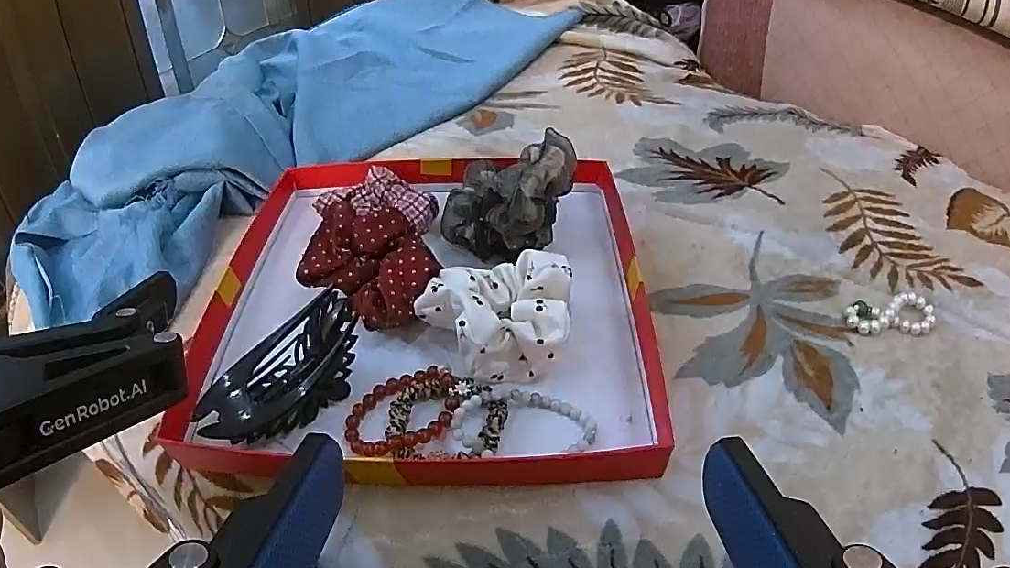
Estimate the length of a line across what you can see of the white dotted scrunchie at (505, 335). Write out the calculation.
Real size: about 6.5 cm
Edges: (488, 269), (513, 380)
Size in pixels = sqrt((513 - 488)^2 + (380 - 269)^2) = 114 px
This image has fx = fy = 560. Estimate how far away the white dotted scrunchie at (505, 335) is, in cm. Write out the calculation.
Distance from the camera = focal length * real size / size in pixels = 560 * 6.5 / 114 = 31.9 cm
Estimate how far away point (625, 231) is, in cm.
37.1
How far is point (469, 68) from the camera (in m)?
0.642
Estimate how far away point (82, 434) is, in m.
0.111
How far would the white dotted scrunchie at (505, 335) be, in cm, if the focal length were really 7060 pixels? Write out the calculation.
Distance from the camera = focal length * real size / size in pixels = 7060 * 6.5 / 114 = 402.5 cm
